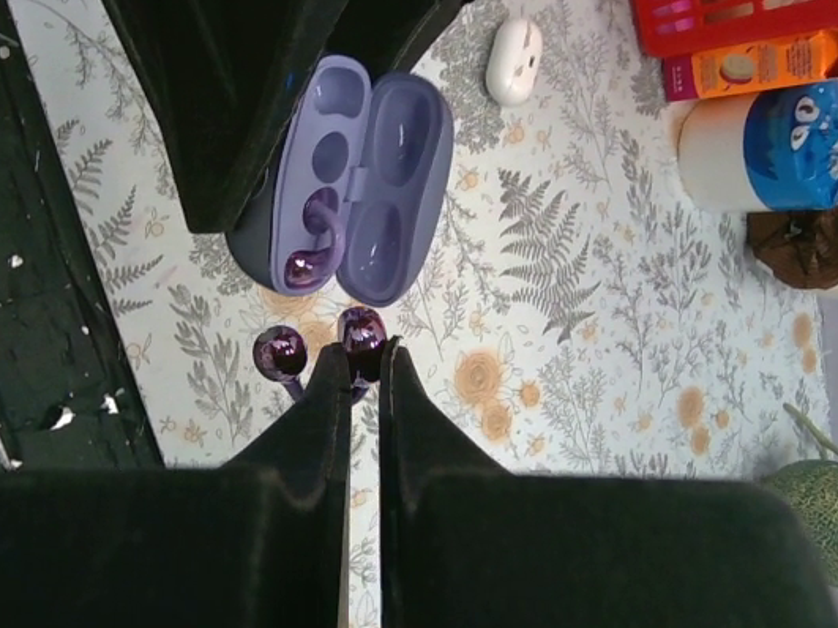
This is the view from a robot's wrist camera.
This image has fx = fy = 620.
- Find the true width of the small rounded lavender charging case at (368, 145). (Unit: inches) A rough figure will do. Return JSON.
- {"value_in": 2}
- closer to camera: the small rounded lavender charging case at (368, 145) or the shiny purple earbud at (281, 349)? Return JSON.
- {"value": "shiny purple earbud"}
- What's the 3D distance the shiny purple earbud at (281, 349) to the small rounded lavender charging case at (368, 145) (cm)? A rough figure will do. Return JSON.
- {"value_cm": 6}
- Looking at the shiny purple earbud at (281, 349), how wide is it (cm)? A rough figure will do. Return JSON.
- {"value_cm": 1}
